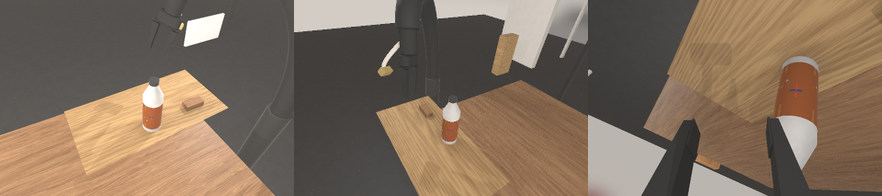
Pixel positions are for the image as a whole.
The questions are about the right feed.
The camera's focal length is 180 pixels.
(1) Is the bottle less than 0.09 m from the gripper's fingertips?
Solution: no
